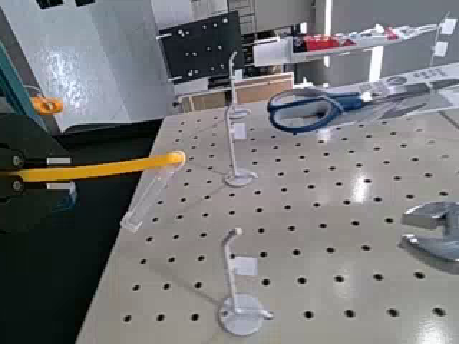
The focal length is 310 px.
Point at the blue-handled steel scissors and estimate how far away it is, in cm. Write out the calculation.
Pixel: (323, 103)
Endpoints: (269, 115), (430, 92)
Apparent size = sqrt((430 - 269)^2 + (115 - 92)^2) = 163 px
Real size: about 14.3 cm
Distance from the camera = focal length * real size / apparent size = 310 * 14.3 / 163 = 27.2 cm
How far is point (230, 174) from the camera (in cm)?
38.3
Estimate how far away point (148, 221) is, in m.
0.349
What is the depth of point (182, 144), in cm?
47.7
